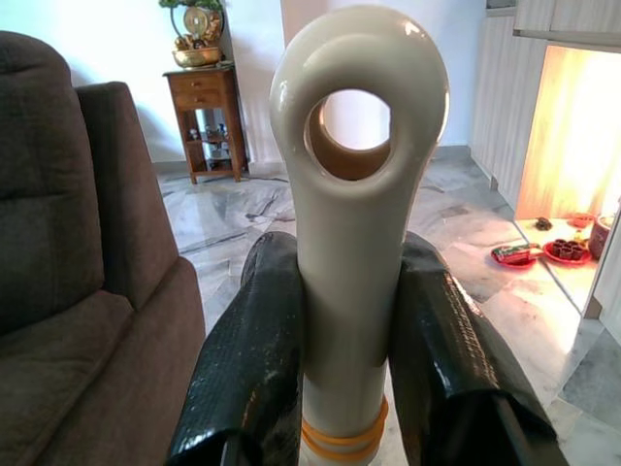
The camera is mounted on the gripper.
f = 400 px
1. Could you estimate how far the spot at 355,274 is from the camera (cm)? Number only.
7.1
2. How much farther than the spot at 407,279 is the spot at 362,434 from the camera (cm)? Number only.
2.0
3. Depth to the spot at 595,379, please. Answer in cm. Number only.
104.1
